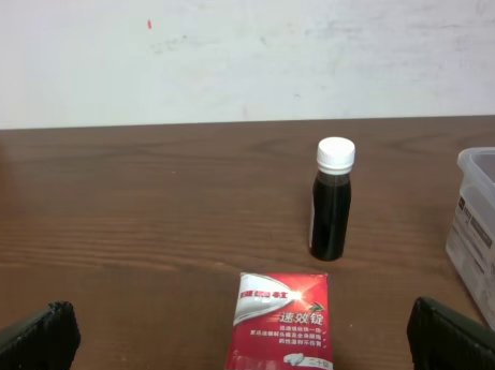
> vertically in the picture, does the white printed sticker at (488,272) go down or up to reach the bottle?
Up
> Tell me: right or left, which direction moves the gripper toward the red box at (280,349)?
Right
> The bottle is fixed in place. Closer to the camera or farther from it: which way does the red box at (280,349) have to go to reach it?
Farther
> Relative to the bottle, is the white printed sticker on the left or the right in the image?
Right
